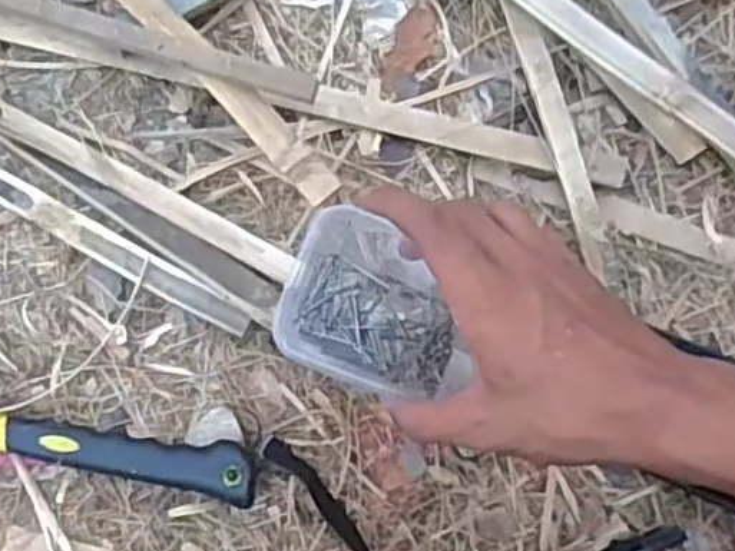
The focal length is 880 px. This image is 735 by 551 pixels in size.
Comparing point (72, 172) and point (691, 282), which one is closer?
point (72, 172)

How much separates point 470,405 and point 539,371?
0.112ft

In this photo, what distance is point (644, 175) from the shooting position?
578mm

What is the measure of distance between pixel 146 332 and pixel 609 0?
34.3 centimetres

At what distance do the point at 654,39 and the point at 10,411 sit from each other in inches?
17.33

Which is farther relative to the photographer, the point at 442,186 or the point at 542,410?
the point at 442,186

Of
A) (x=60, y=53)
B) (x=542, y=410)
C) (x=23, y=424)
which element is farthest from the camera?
(x=60, y=53)

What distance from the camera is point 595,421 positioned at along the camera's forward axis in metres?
0.35

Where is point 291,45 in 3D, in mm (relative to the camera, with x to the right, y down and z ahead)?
(-49, -148, 555)

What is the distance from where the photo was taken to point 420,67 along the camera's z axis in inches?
22.09

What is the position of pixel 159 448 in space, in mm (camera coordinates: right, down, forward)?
(-115, 95, 477)

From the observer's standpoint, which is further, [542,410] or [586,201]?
[586,201]

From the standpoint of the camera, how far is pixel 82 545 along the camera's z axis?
1.581 ft

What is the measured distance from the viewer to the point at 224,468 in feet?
1.54

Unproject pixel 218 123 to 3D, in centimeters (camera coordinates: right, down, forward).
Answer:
(-9.4, -9.5, 54.1)

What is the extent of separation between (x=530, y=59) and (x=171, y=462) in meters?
0.32

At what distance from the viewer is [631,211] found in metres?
0.57

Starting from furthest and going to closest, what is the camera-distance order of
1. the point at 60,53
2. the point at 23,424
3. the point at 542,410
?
the point at 60,53
the point at 23,424
the point at 542,410

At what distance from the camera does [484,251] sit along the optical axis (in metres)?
0.38

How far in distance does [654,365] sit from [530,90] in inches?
9.54

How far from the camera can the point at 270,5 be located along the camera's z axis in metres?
0.55

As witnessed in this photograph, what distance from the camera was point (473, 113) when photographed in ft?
1.87

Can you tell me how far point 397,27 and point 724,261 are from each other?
0.24 m
